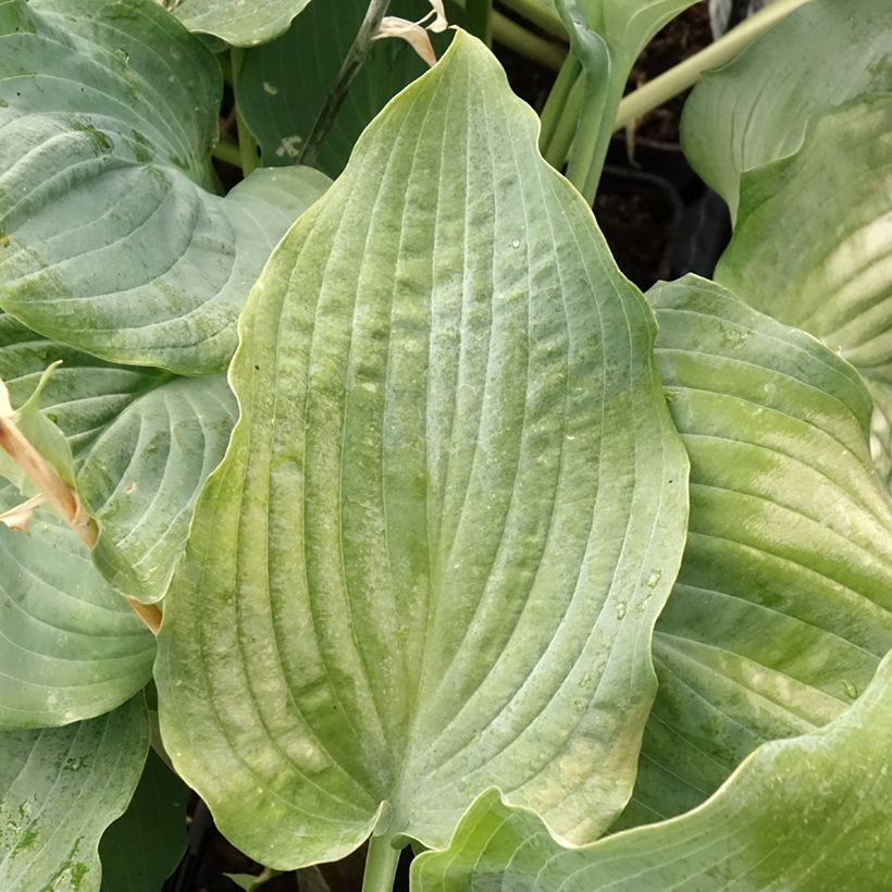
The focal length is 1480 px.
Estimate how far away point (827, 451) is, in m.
0.46
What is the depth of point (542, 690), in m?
0.43
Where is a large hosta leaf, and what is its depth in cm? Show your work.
Pixel: (430, 503)
Endpoints: (351, 849), (502, 72)
Span in the image = √((502 − 351)² + (849 − 72)²) = 792 px
True span ≈ 23.0 cm
Distance from the camera = focal length × true span / span in the image = 1480 × 23.0 / 792 = 43.0 cm
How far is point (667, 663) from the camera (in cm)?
45.7
